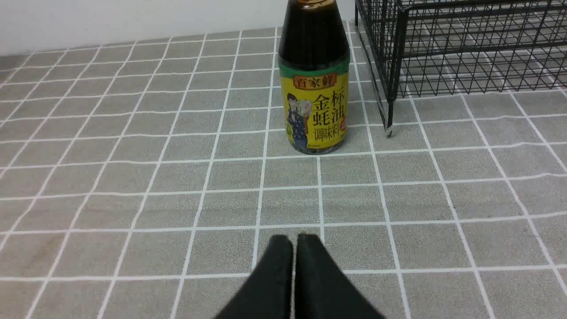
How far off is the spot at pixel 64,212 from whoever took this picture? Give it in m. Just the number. 0.335
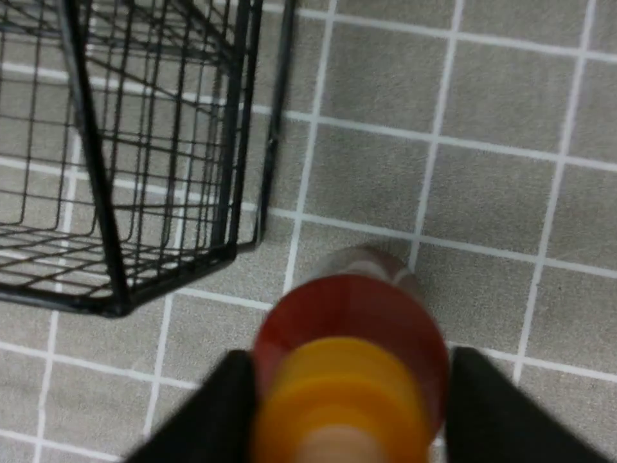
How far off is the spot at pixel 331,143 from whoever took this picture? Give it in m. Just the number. 0.232
